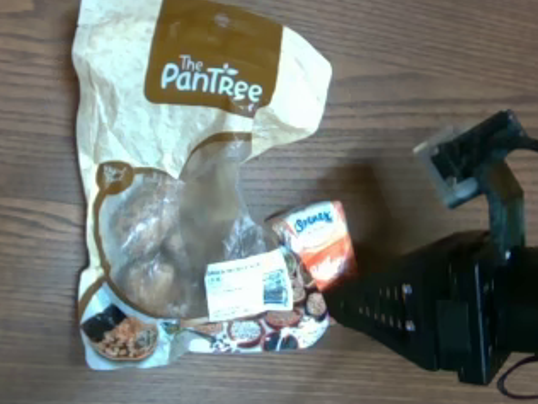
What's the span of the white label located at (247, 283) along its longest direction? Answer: 1.8 in
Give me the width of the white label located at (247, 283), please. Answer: 1.2 in
